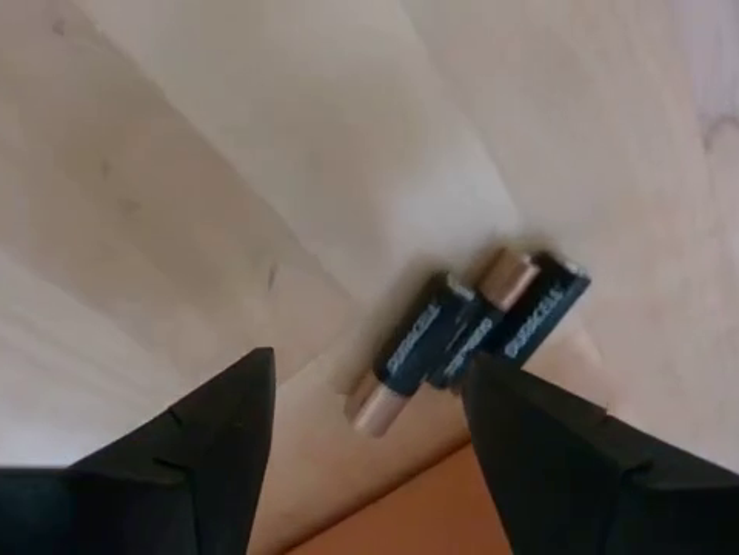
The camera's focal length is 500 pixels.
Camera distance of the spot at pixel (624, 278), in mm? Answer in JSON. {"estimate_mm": 155}
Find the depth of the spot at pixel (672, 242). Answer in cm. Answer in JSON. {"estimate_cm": 15.3}
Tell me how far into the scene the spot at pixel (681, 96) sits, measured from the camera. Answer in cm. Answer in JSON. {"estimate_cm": 12.7}
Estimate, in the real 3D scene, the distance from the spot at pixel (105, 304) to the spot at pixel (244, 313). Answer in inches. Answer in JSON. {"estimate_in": 1.3}
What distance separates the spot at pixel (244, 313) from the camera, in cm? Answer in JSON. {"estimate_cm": 12.4}
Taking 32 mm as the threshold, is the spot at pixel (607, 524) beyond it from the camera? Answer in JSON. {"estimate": true}
